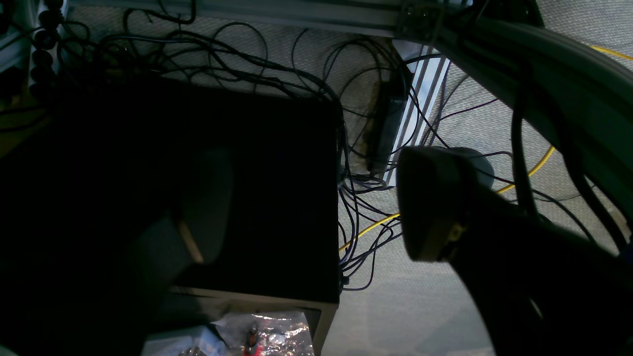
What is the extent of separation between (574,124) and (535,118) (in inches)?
1.30

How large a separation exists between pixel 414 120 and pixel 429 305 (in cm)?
85.0

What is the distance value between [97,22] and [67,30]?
0.060 m

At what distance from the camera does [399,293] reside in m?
1.084

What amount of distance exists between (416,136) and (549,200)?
20.51 inches

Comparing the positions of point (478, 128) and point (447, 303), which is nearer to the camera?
point (478, 128)

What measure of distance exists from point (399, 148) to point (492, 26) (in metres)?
0.393

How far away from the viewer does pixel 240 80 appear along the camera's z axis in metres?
0.637

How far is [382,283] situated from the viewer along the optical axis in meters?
1.056

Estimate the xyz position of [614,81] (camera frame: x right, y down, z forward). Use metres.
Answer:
(0.188, -0.064, 0.168)

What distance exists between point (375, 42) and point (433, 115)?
0.235 metres

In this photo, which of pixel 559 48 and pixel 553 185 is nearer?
pixel 559 48

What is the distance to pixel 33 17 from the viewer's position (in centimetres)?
49.2

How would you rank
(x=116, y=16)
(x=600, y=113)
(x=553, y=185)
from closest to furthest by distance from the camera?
(x=600, y=113), (x=116, y=16), (x=553, y=185)

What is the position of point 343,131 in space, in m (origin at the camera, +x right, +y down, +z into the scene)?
(0.054, -0.122, 0.661)

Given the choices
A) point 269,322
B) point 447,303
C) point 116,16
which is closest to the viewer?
point 269,322

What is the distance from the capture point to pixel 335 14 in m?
0.515

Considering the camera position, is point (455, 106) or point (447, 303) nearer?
point (455, 106)

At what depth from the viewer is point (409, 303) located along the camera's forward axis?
1.116 meters

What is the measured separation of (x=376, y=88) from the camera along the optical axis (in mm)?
633

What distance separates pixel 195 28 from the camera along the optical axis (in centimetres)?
57.5

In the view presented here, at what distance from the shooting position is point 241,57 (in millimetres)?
611

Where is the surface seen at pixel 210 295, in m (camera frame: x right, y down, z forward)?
(-0.101, 0.105, 0.244)
